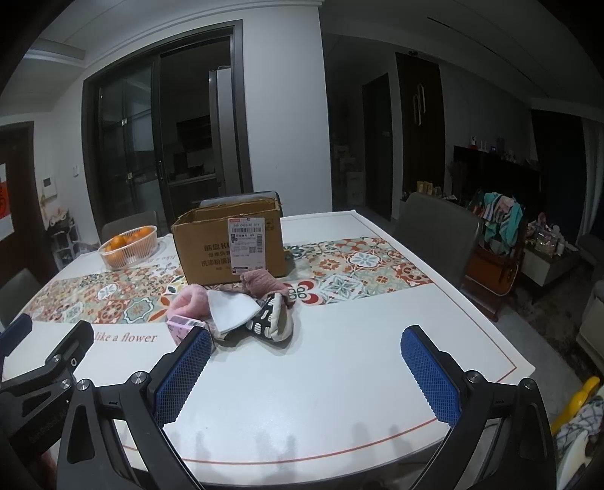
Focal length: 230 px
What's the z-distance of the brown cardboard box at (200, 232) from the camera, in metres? ~0.430 m.
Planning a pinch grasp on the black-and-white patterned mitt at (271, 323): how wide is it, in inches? ~2.3 in.
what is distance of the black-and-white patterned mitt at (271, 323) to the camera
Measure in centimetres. ~30.7 cm.
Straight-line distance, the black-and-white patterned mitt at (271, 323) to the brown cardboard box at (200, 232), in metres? ~0.250 m.
